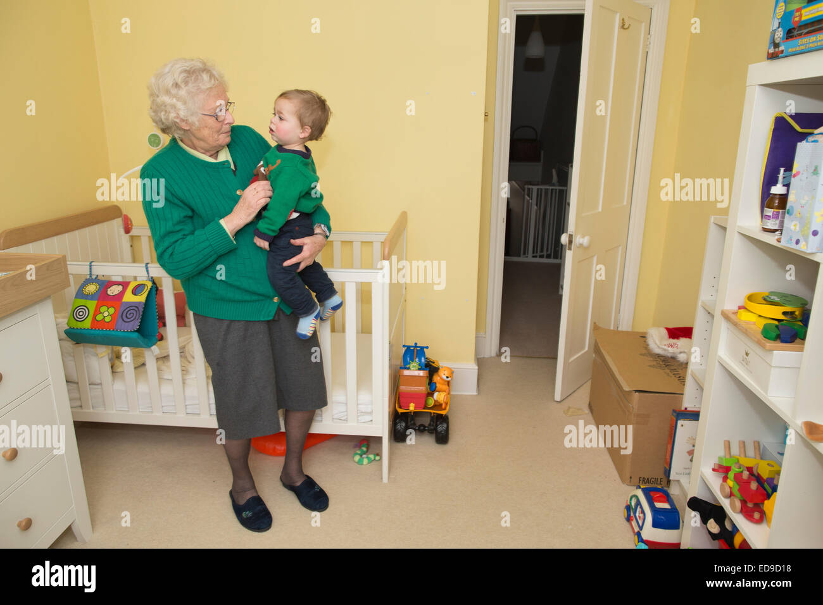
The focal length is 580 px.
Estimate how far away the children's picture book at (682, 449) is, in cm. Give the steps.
Endpoints: (686, 409), (676, 480)
True size ≈ 24.1 cm
Apparent size = √((686 - 676)² + (480 - 409)²) = 72 px
Depth = focal length · true size / apparent size = 580 · 24.1 / 72 = 194.1 cm
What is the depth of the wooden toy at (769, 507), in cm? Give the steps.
Endpoints: (776, 492), (769, 527)
True size ≈ 9.0 cm
Apparent size = √((776 - 769)² + (527 - 492)²) = 36 px
Depth = focal length · true size / apparent size = 580 · 9.0 / 36 = 145.0 cm
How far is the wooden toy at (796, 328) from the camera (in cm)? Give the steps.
Endpoints: (778, 329), (807, 329)
True size ≈ 6.8 cm
Apparent size = 807 - 778 = 29 px
Depth = focal length · true size / apparent size = 580 · 6.8 / 29 = 136.0 cm
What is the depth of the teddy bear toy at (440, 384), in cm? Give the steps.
Endpoints: (445, 366), (437, 405)
True size ≈ 17.4 cm
Apparent size = √((445 - 437)² + (405 - 366)²) = 40 px
Depth = focal length · true size / apparent size = 580 · 17.4 / 40 = 252.3 cm
